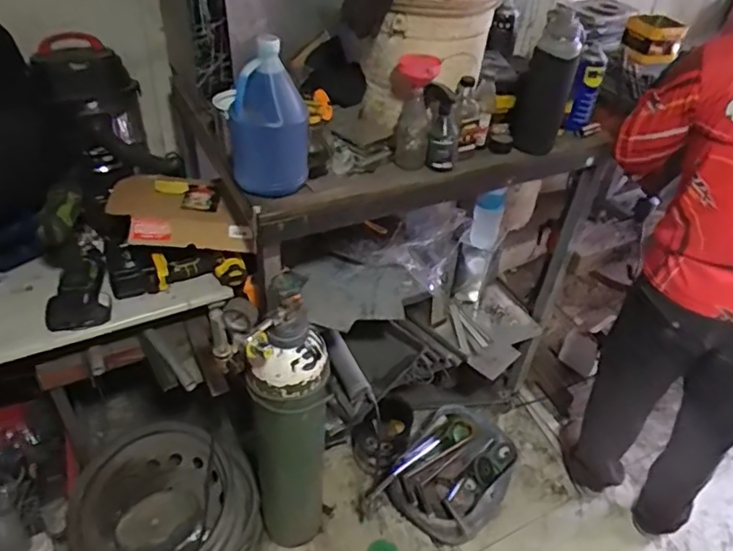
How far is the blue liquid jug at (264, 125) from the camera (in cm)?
113.0
